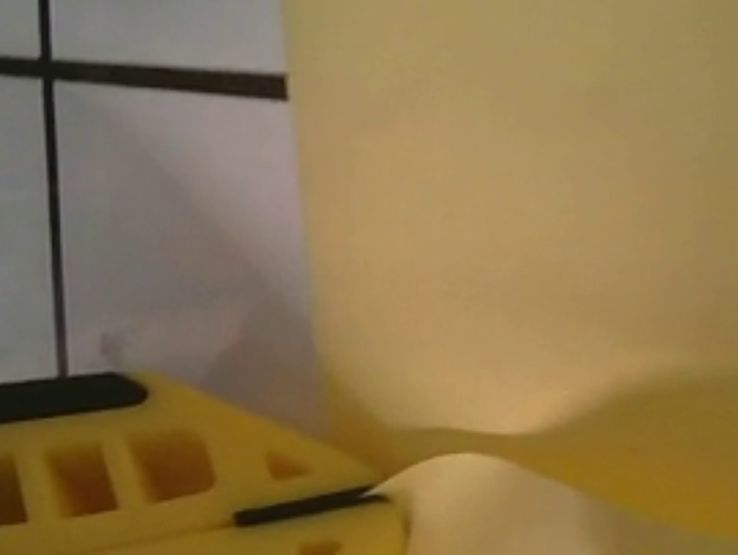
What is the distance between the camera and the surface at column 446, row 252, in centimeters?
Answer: The camera is 14.1 centimeters from the surface at column 446, row 252.
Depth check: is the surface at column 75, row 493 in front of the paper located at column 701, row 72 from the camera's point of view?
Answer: no
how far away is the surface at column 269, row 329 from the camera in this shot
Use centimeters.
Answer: I'd estimate 16.6 centimeters.
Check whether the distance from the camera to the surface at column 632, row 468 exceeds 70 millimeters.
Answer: yes
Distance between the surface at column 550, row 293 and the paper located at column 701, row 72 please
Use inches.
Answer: That's roughly 1.3 inches.
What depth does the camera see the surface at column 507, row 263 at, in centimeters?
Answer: Somewhere near 13.5 centimeters.
